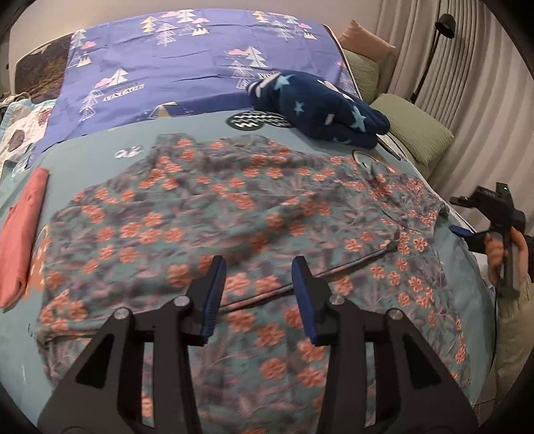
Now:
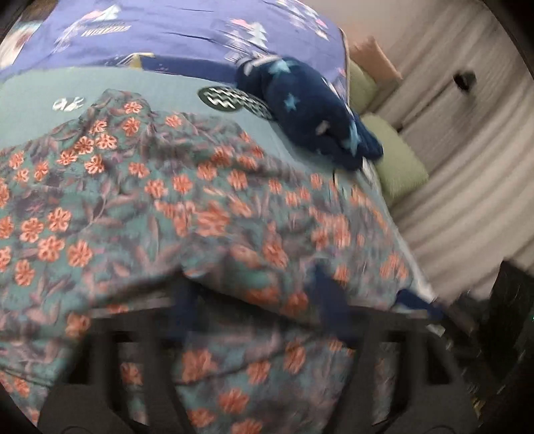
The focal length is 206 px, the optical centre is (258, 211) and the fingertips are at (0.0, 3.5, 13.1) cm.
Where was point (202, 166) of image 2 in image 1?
[246, 169]
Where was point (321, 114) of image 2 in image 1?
[325, 108]
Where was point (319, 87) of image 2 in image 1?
[316, 87]
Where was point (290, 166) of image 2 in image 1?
[312, 155]
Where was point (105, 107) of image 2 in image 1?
[163, 147]
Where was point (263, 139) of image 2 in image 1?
[286, 142]
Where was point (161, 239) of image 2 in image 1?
[230, 213]
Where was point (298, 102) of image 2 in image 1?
[304, 105]
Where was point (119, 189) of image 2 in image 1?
[192, 193]
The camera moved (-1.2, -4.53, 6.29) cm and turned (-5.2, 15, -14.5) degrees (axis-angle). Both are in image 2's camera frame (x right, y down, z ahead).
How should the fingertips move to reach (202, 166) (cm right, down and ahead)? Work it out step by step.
In image 1: (246, 169)
Lens distortion: small
Corrected for the turn = (246, 169) rotated by (5.2, -15, 14.5) degrees = (204, 138)
Disparity in y = 138 - 166 = -28 px
Pixels from centre = 138 - 211 = -73 px
Depth = (focal length · move down - pixels from centre · move ahead) / disparity = (206 · (-4.53) - (-73) · 6.29) / (-28) = (-933.18 - (-459.17)) / (-28) = -474.01 / (-28) = 16.9 cm
Right of the camera ≈ -4.7 cm
Down from the camera ≈ -3.8 cm
From the fingertips = (right, down, depth) - fingertips = (-4.7, -3.8, 16.9) - (0.0, 3.5, 13.1) = (-4.7, -7.3, 3.8) cm
Would closing now pinch that exact spot? no
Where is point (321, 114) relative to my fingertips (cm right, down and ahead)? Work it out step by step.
In image 1: (325, 108)
Lens distortion: too large to triangulate
Estimated depth ≈ 25.0 cm
Right of the camera ≈ 8.7 cm
Down from the camera ≈ -13.3 cm
From the fingertips = (right, down, depth) - fingertips = (8.7, -13.3, 25.0) - (0.0, 3.5, 13.1) = (8.7, -16.8, 11.9) cm
Would closing now pinch that exact spot? no
